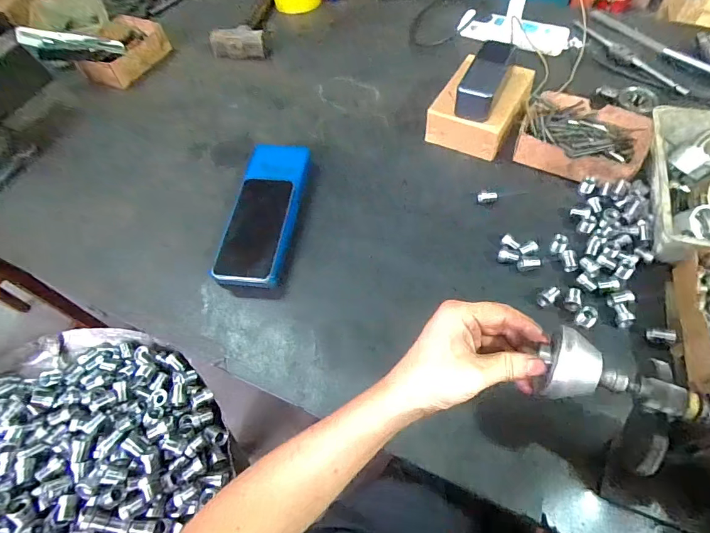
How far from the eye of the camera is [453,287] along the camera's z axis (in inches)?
20.97

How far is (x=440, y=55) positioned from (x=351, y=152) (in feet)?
0.988

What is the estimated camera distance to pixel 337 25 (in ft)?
2.920

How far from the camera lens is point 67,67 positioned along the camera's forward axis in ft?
2.619

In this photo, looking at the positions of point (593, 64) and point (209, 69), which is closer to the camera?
point (593, 64)

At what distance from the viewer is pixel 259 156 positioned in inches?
25.43

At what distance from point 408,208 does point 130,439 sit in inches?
17.97

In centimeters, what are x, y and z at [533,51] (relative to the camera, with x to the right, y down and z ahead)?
(34.7, -41.6, 78.8)

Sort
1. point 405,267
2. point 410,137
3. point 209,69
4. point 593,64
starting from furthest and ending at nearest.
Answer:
point 209,69
point 593,64
point 410,137
point 405,267

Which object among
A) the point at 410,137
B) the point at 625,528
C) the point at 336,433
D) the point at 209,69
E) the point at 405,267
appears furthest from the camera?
the point at 209,69

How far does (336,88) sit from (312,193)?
283 millimetres

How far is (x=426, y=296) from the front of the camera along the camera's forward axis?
1.728 feet

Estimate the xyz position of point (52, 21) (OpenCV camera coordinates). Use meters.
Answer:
(-0.642, -0.519, 0.869)

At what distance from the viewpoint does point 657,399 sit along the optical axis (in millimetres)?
281

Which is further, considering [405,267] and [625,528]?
[405,267]

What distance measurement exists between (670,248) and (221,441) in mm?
587

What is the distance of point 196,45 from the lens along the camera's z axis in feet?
3.067

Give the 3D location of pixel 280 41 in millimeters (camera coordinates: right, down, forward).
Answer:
(-163, -496, 901)

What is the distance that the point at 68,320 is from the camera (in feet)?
3.210

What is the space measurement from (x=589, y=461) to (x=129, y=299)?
25.30 inches

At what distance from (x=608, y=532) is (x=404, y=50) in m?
0.822

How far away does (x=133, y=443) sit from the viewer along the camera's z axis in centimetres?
44.8
